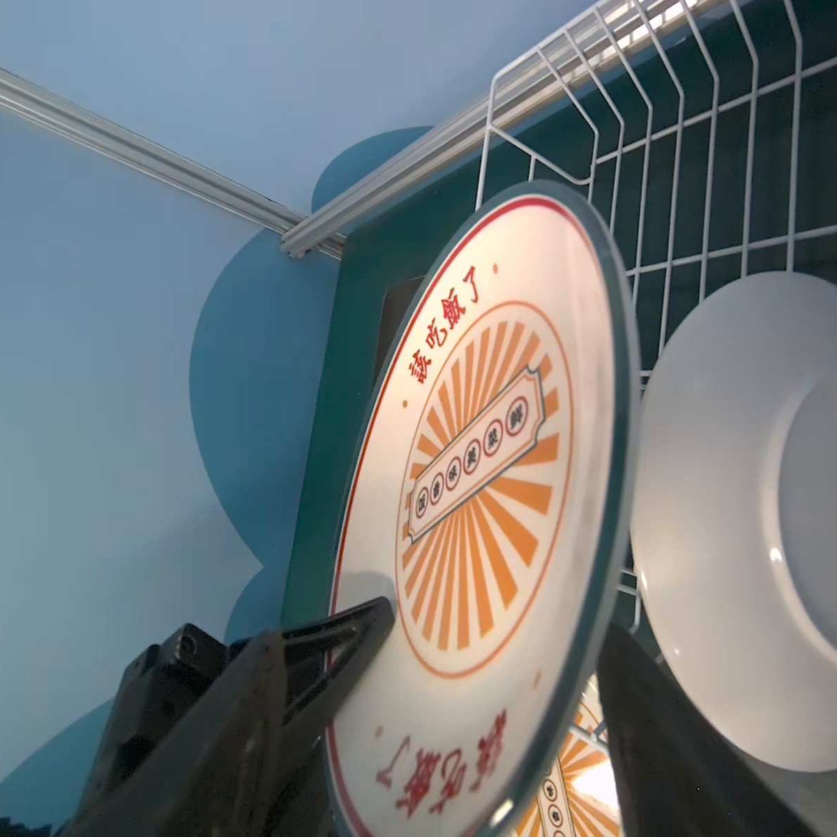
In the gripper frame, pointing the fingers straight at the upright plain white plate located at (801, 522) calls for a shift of 0.141 meters right and 0.033 meters down.
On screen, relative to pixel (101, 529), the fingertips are lower.
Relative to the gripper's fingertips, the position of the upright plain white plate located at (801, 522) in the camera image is higher.
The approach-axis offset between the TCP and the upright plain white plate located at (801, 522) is 0.077 meters.
